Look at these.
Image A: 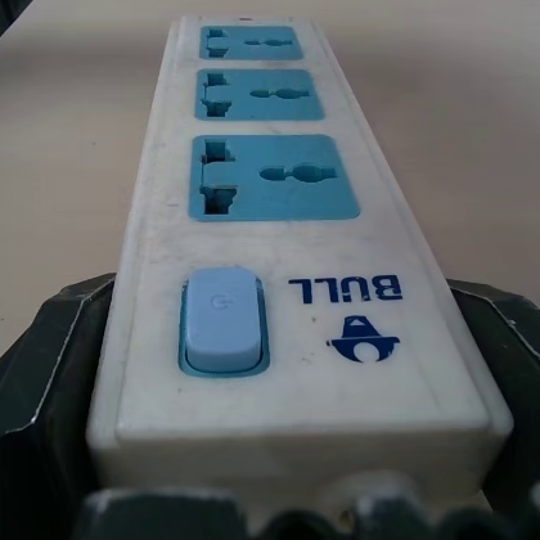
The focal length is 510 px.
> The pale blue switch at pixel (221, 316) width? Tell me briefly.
Approximately 0.011m.
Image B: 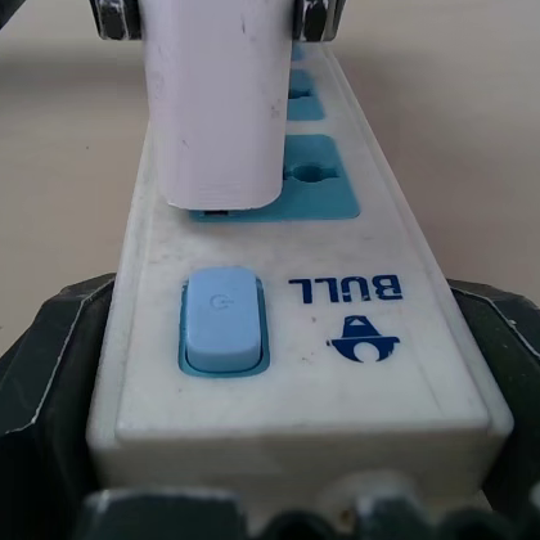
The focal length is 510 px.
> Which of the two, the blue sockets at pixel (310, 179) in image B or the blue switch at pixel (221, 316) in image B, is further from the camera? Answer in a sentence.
The blue sockets, it's more distant.
